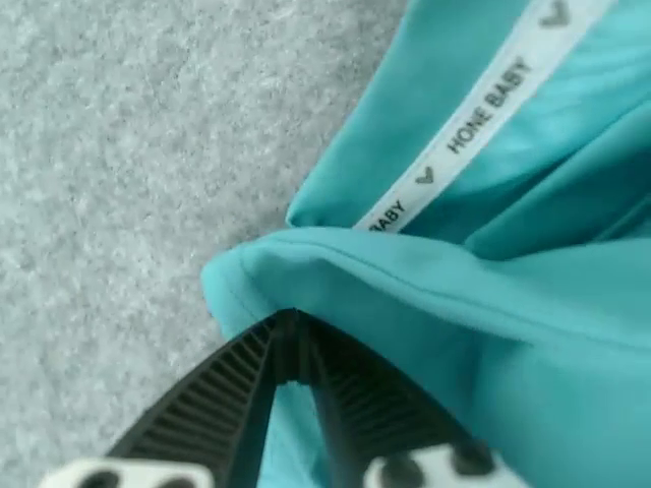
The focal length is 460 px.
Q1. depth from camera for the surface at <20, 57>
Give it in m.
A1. approx. 0.18 m

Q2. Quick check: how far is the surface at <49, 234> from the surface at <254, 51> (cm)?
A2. approx. 10 cm

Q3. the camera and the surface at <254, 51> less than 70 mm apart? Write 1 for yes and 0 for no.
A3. 0

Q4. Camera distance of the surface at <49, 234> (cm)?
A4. approx. 16 cm

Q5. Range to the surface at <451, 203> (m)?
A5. approx. 0.12 m

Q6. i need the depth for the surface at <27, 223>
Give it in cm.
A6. approx. 17 cm

